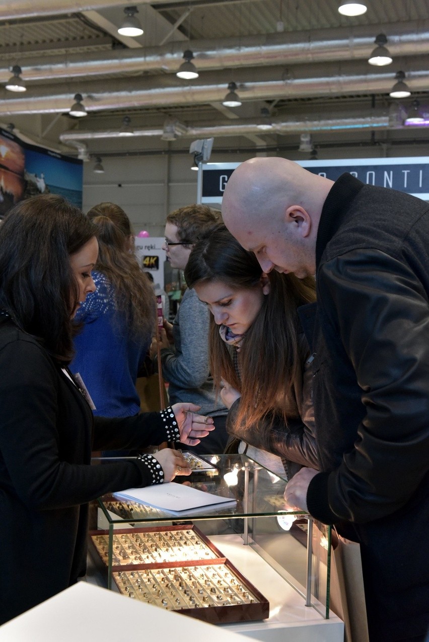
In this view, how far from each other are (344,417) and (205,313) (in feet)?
5.09

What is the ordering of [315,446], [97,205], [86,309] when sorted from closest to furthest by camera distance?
[315,446]
[86,309]
[97,205]

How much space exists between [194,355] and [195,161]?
4.71 ft

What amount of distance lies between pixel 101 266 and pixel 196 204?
77 centimetres

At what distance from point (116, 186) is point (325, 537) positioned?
52.7ft

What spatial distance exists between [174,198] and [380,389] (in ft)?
50.6

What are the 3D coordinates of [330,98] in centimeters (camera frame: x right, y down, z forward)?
(214, -413, 1288)

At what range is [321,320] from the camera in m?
1.21

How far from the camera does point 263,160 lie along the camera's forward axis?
55.0 inches

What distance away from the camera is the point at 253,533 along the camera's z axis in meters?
1.50

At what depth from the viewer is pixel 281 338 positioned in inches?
69.9

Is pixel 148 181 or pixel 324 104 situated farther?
pixel 148 181

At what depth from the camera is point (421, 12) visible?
897 centimetres

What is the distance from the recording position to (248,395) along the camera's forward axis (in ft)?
5.93

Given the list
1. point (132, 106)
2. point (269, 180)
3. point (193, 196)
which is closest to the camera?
point (269, 180)

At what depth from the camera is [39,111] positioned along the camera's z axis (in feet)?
35.6

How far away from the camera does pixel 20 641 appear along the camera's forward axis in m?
0.67

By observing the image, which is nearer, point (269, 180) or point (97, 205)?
point (269, 180)

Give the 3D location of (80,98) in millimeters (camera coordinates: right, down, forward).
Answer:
(-1955, -3263, 10180)

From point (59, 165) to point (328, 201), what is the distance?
7.23 meters

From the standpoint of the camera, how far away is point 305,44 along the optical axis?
7.77 meters

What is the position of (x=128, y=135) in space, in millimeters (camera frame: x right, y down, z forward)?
(-1740, -3756, 14109)

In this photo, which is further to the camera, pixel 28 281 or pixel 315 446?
pixel 315 446
